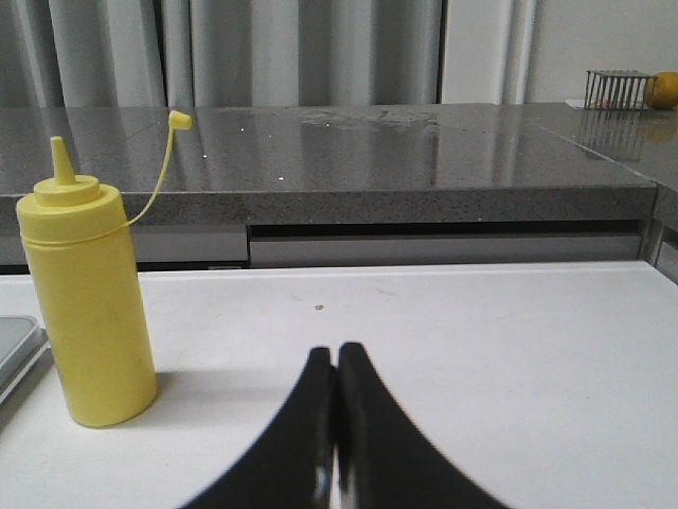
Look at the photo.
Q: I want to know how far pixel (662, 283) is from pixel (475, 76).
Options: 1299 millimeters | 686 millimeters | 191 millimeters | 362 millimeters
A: 686 millimeters
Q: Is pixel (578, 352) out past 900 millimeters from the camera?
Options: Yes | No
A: No
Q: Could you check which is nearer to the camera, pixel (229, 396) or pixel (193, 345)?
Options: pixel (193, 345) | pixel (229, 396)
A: pixel (229, 396)
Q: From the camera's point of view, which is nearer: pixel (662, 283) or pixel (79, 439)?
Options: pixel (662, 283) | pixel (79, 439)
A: pixel (79, 439)
